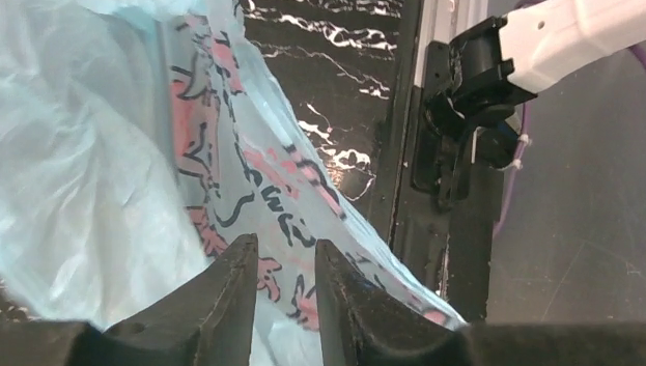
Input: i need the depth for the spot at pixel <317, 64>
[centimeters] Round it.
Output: 54 centimeters.
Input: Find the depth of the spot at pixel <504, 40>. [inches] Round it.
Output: 16 inches.
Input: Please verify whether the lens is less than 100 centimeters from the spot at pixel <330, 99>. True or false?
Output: True.
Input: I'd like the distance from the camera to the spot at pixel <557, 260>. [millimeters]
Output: 551 millimeters.
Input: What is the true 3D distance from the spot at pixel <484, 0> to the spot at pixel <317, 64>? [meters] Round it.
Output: 0.27 meters.
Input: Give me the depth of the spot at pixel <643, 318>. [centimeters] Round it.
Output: 56 centimeters.
